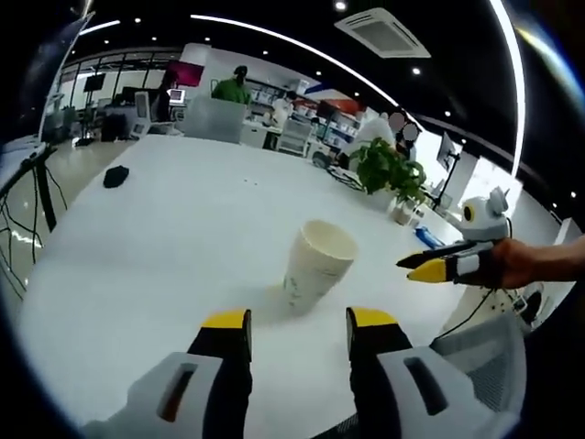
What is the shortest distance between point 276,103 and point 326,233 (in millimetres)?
4104

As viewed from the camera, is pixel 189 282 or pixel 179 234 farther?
pixel 179 234

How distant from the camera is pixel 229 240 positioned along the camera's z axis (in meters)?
0.34

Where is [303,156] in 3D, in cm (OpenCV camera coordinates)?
(18.7, -105.1, 309.4)

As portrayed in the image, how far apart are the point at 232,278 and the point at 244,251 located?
67 mm

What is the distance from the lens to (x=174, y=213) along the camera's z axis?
34.6cm

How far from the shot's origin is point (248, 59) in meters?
3.38

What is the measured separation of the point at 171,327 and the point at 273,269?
0.19 metres

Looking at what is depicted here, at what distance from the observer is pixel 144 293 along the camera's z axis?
18.5 centimetres

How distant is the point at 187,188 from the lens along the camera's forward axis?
448mm

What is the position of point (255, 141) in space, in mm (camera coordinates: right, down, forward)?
(-553, -1149, 2662)

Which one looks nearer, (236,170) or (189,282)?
(189,282)

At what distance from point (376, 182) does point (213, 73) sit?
462.4 centimetres

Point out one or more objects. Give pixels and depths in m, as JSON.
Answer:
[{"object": "white counter", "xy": [164, 238], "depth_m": 0.280}, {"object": "potted plant", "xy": [388, 172], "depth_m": 0.724}]

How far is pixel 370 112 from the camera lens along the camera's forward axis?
5.29m

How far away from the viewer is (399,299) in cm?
33.5

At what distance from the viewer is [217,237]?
335 millimetres

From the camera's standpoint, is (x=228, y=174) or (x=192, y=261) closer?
(x=192, y=261)
